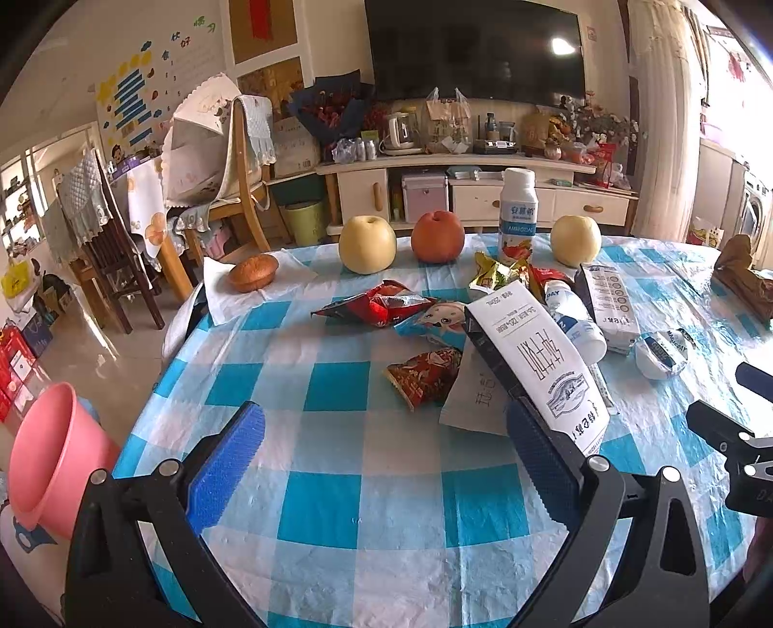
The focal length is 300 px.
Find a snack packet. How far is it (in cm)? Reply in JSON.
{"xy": [428, 376], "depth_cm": 22.7}
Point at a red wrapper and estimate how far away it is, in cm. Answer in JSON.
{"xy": [387, 304], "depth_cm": 30.8}
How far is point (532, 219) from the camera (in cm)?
33.8
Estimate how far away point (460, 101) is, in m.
1.111
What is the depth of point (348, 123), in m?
1.232
